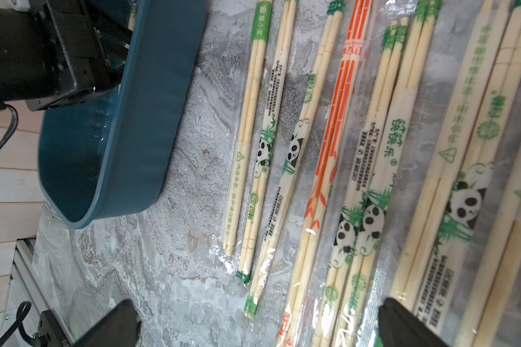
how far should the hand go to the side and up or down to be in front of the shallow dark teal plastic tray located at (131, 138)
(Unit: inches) 4.2 inches left, 0.7 inches up
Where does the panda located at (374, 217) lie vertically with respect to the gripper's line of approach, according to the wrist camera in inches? 0.2 inches up
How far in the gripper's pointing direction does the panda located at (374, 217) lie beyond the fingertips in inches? 2.0 inches
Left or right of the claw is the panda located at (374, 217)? right
